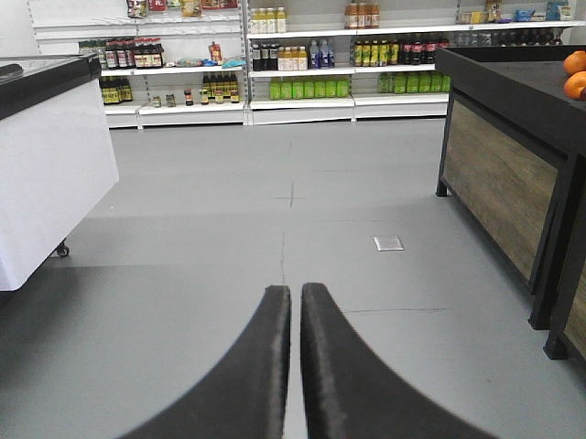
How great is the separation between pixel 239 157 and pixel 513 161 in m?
1.96

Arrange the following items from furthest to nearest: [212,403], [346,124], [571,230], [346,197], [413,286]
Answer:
[346,124]
[346,197]
[413,286]
[571,230]
[212,403]

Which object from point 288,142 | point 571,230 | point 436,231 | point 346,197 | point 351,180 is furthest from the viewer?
point 288,142

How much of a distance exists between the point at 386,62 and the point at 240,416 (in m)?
4.10

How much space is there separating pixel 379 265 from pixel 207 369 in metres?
0.82

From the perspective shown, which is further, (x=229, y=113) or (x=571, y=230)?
(x=229, y=113)

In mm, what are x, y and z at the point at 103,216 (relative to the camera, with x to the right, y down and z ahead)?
(-980, 59, 2395)

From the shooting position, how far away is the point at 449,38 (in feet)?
12.89

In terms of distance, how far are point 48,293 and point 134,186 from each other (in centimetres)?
109.3

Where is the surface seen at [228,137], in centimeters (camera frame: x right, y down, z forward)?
(-50.2, -54.4, 364.6)

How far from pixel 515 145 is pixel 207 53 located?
3.18 m

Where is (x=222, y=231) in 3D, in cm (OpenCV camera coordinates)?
(-33.2, 12.9, 218.9)

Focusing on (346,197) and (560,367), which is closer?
(560,367)

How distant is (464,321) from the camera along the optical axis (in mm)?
1531

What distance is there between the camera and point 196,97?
4132mm

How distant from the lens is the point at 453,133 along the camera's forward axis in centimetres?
219.6

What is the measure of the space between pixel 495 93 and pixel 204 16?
3.06m

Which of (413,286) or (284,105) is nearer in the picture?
(413,286)

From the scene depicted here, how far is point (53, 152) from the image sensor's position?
1427 mm

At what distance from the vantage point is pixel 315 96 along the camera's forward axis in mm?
4048

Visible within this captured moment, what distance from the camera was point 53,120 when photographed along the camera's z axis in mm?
1430

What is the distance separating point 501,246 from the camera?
1.70 m

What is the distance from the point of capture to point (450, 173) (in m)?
2.29
